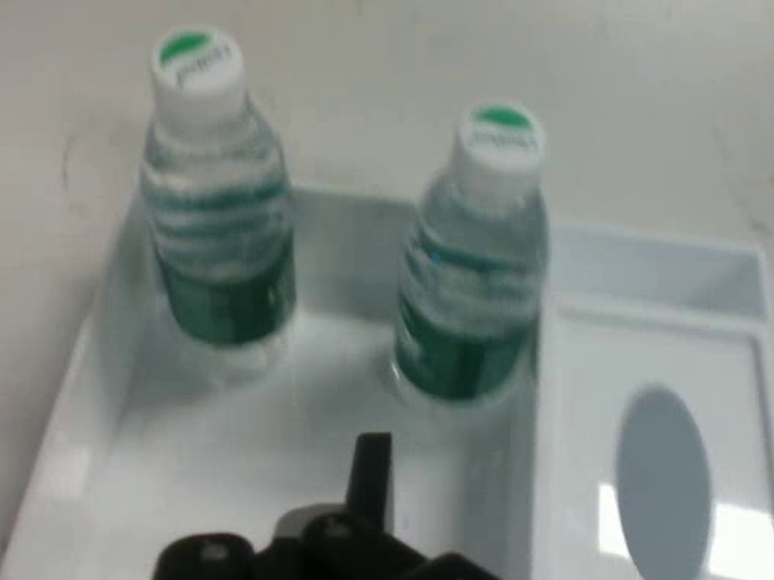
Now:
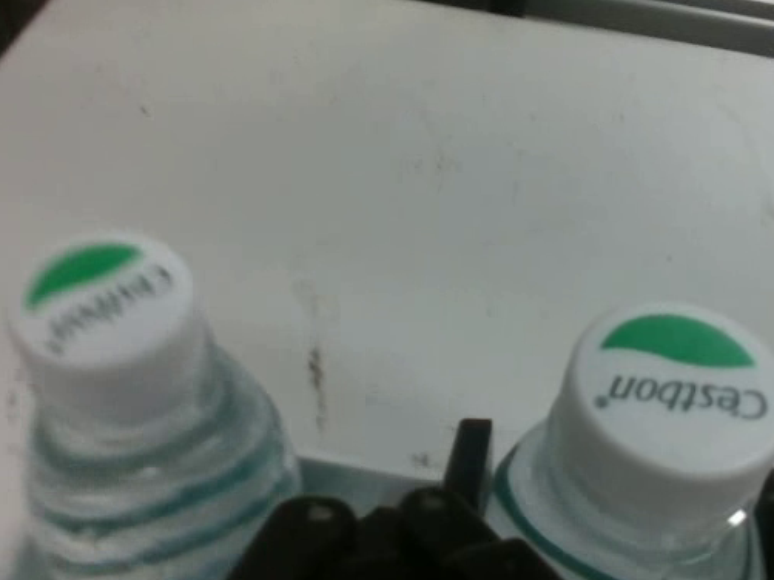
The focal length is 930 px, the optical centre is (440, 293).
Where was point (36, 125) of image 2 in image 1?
out of view
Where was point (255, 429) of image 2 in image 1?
[268, 142]
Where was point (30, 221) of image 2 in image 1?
[48, 47]
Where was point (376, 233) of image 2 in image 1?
[312, 51]
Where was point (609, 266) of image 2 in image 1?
[485, 71]
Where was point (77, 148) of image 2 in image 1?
out of view
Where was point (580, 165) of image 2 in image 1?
out of view
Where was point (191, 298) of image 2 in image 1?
[240, 60]
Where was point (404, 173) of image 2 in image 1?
[330, 4]
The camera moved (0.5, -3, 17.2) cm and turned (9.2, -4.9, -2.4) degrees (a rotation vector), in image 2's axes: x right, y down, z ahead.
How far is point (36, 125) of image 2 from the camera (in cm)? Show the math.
In image 1: out of view, so can't triangulate
Estimated depth ~ 46.7 cm
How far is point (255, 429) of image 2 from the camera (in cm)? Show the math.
In image 1: (268, 142)
Lens distortion: small
Corrected for the turn = (268, 142) rotated by (-9.2, 4.9, 2.4) degrees = (354, 288)
Parallax in y = 288 - 429 = -141 px
Pixels from centre = 288 - 293 = -5 px
Depth = (focal length * move down - pixels from centre * move ahead) / parallax = (930 * (-3) - (-5) * 17.2) / (-141) = (-2790 - (-86)) / (-141) = -2704 / (-141) = 19.2 cm
